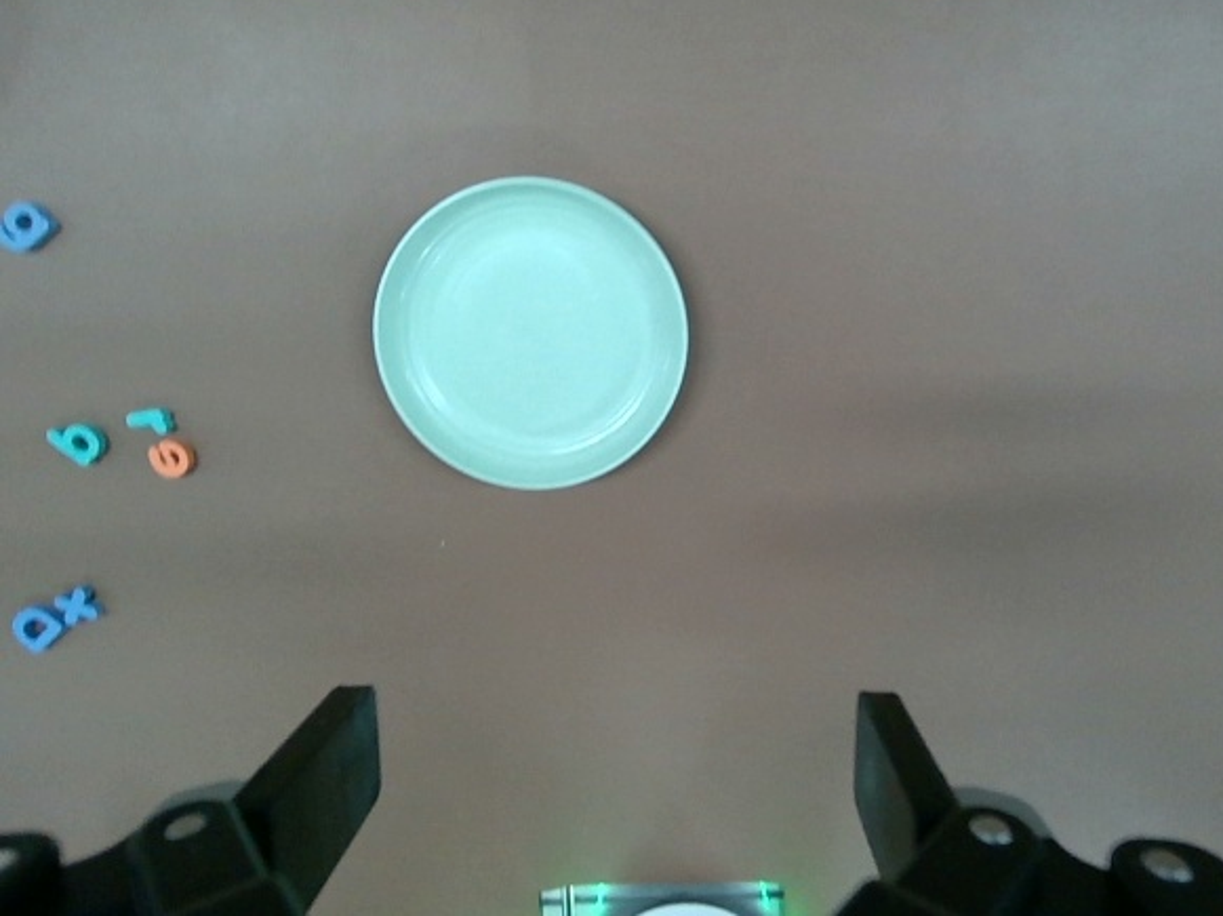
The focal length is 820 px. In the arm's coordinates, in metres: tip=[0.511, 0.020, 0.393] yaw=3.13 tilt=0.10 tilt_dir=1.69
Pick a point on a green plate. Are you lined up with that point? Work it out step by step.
Green plate: at (531, 333)
Spot straight below the gripper: (648, 379)
Offset right in the picture ≈ -0.076 m
Offset up in the picture ≈ 0.030 m
Picture right, in the arm's axes = (cos(yaw), sin(yaw)) = (cos(3.13), sin(3.13)) = (-1.000, 0.012)
Picture up, in the arm's axes = (-sin(yaw), cos(yaw)) = (-0.012, -1.000)
Move = offset right × picture right + offset up × picture up = -0.076 × (-1.000, 0.012) + 0.030 × (-0.012, -1.000) = (0.076, -0.031) m
Target = tip + move = (0.511, 0.020) + (0.076, -0.031) = (0.587, -0.011) m
Length of the move = √(0.076² + (-0.031)²) = 0.082 m
Lined up (within 0.02 m)? 0.082 ≥ 0.02, so no
